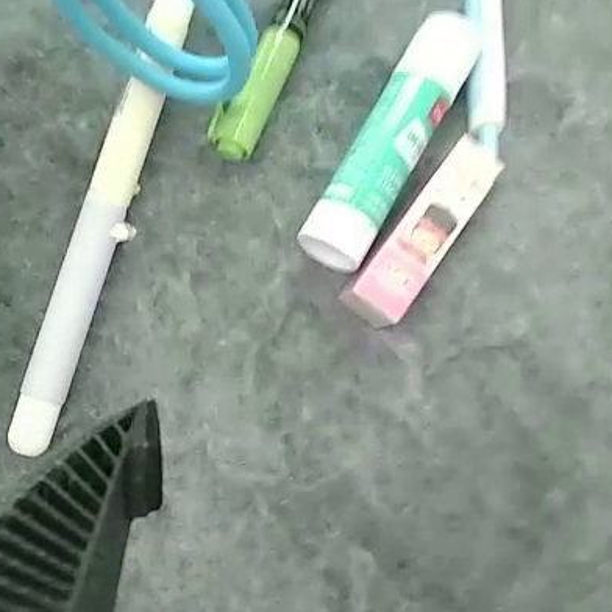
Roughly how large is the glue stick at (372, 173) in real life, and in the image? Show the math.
Real span ≈ 8.5 cm
Edge pixels: (320, 263), (464, 18)
Apparent span = sqrt((464 - 320)^2 + (263 - 18)^2) = 284 px
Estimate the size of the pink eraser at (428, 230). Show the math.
Real span ≈ 6.1 cm
Edge pixels: (363, 316), (490, 152)
Apparent span = sqrt((490 - 363)^2 + (316 - 152)^2) = 207 px
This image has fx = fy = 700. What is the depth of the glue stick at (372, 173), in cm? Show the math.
Depth = focal length * real span / apparent span = 700 * 8.5 / 284 = 21.0 cm
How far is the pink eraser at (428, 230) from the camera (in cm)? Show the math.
Depth = focal length * real span / apparent span = 700 * 6.1 / 207 = 20.6 cm
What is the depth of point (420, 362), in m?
0.21
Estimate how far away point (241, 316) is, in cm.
20.1
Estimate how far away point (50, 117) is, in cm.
20.2
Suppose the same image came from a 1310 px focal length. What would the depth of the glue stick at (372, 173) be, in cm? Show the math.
Depth = focal length * real span / apparent span = 1310 * 8.5 / 284 = 39.2 cm
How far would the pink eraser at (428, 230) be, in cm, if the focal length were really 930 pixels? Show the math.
Depth = focal length * real span / apparent span = 930 * 6.1 / 207 = 27.4 cm
